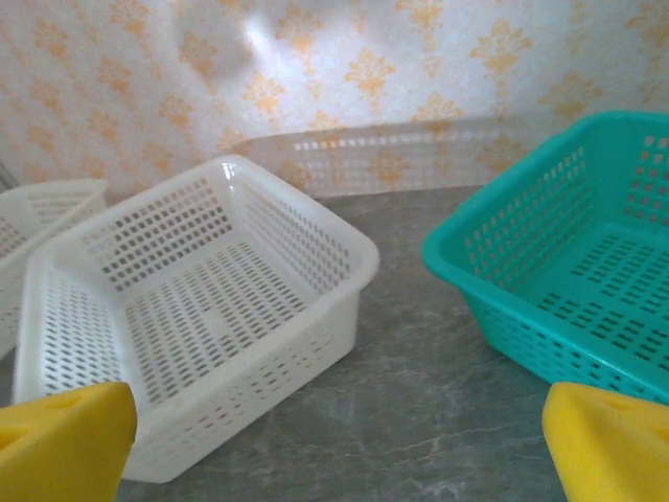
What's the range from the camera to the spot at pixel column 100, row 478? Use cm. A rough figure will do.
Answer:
Close to 8 centimetres.
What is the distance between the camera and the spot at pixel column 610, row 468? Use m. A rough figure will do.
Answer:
Roughly 0.07 metres.
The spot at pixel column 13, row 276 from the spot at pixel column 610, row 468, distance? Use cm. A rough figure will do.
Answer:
I'd say 62 centimetres.
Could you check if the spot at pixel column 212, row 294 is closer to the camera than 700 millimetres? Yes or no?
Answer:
yes
